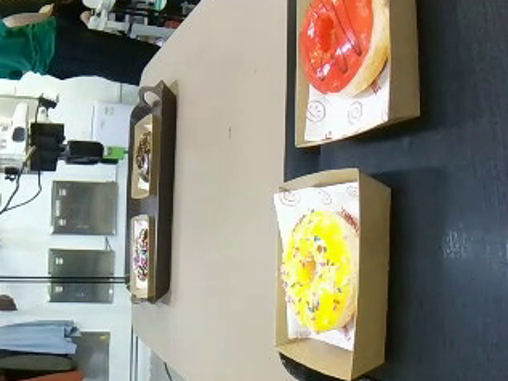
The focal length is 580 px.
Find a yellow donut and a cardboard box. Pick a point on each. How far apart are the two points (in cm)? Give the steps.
Yellow donut: pixel (322, 250), depth ≈ 41.3 cm
Cardboard box: pixel (337, 362), depth ≈ 39.9 cm
Gap across the image ≈ 8.0 cm
Depth gap = 41.3 − 39.9 = 1.4 cm
Distance = √(gap across the image² + depth gap²) = √(8.0² + 1.4²) = 8.1 cm
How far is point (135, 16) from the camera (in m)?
3.058
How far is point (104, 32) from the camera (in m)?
2.890
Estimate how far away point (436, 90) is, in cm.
33.9
